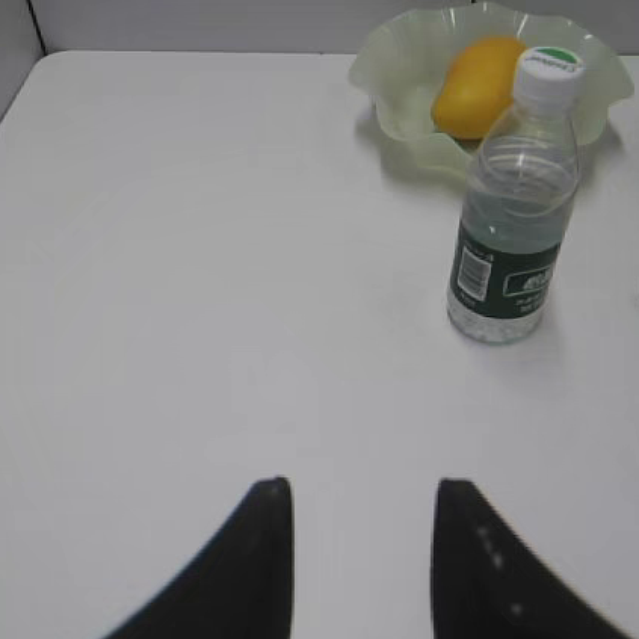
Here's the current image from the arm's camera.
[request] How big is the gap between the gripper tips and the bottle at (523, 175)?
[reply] Approximately 29.0 centimeters.
